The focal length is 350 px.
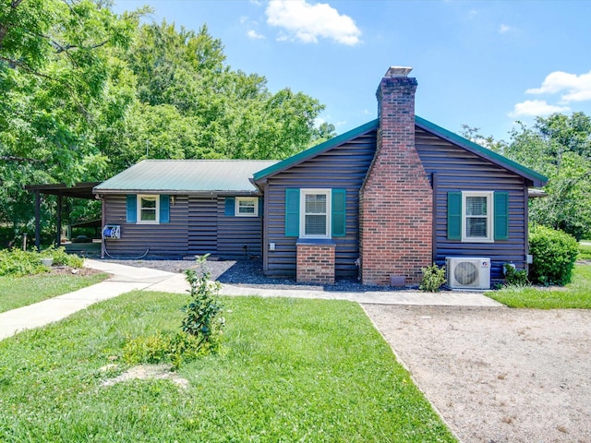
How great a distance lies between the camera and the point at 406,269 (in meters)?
8.62

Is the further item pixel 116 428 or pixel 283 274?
pixel 283 274

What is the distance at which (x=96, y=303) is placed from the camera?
20.5ft

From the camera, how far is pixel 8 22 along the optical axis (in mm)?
8062

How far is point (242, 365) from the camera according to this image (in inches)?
143

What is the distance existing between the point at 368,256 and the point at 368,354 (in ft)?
15.5

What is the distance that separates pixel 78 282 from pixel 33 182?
481 inches

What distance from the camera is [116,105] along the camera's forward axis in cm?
1027

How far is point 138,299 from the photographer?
257 inches

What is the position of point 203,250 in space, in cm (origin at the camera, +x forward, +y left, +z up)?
(1331, 348, -110)

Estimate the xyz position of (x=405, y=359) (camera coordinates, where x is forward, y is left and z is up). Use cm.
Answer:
(413, -130, -162)

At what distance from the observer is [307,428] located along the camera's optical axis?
8.47ft

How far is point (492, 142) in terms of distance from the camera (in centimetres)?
2398

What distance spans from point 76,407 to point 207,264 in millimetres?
9089

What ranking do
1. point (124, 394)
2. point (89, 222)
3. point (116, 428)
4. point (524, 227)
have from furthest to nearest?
point (89, 222) → point (524, 227) → point (124, 394) → point (116, 428)

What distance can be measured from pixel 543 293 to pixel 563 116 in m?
28.3

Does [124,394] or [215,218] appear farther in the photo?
[215,218]

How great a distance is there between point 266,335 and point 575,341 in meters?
4.33

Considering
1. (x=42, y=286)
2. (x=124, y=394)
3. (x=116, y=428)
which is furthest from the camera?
(x=42, y=286)

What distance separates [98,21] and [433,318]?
1065 cm

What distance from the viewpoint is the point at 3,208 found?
57.9 feet

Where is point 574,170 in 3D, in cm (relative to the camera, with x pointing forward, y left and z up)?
(1545, -1228, 225)

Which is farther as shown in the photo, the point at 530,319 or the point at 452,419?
the point at 530,319
